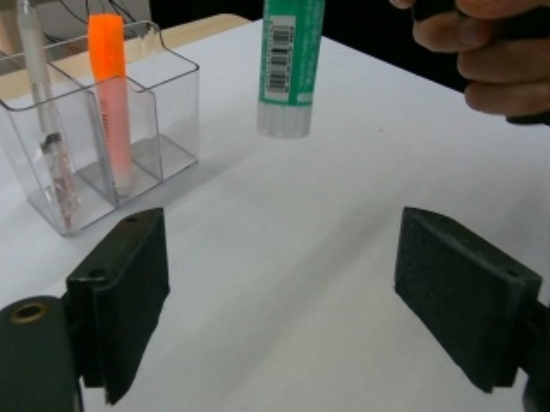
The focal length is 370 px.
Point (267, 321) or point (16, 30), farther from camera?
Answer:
point (16, 30)
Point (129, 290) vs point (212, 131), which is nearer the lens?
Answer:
point (129, 290)
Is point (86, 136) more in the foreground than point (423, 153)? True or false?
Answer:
true
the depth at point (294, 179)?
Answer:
324 millimeters
